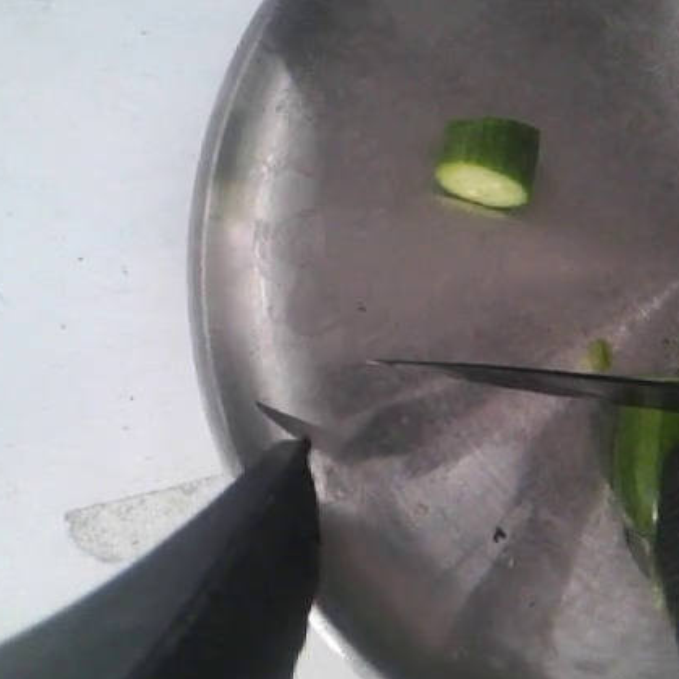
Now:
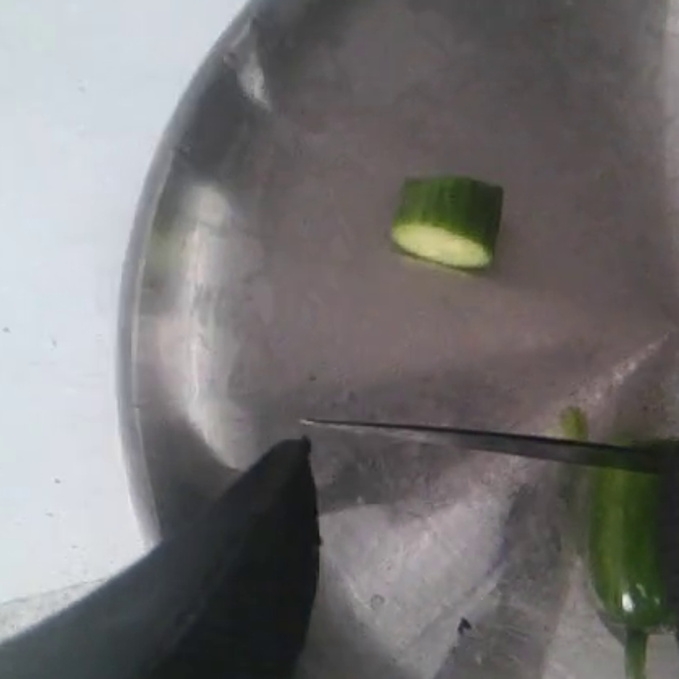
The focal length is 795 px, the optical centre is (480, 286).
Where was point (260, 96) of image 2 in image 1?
[312, 39]
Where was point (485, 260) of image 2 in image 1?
[522, 200]
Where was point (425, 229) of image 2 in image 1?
[468, 168]
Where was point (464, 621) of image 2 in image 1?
[499, 530]
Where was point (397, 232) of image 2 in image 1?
[441, 172]
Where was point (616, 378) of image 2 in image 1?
[641, 314]
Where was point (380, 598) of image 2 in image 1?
[423, 507]
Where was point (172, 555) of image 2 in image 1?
on the gripper
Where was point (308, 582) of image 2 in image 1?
on the gripper
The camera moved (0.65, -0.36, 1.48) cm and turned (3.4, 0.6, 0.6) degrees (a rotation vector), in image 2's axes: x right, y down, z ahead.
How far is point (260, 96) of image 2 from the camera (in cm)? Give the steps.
In image 1: (312, 39)
Lens distortion: small
Without the rotation = (312, 39) rotated by (-3.4, -0.6, -0.6) degrees = (304, 91)
Disparity in x = 304 - 260 = 44 px
Pixels from centre = 304 - 480 = -176 px
Depth = (focal length · move right - pixels from centre · move ahead) / disparity = (795 · 0.65 - (-176) · 1.48) / 44 = (516.75 - (-260.48)) / 44 = 777.23 / 44 = 17.7 cm
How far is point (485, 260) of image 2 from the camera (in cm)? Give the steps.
In image 1: (522, 200)
Lens distortion: small
Without the rotation = (522, 200) rotated by (-3.4, -0.6, -0.6) degrees = (513, 247)
Disparity in x = 513 - 485 = 28 px
Pixels from centre = 513 - 480 = 33 px
Depth = (focal length · move right - pixels from centre · move ahead) / disparity = (795 · 0.65 - 33 · 1.48) / 28 = (516.75 - 48.84) / 28 = 467.91 / 28 = 16.7 cm
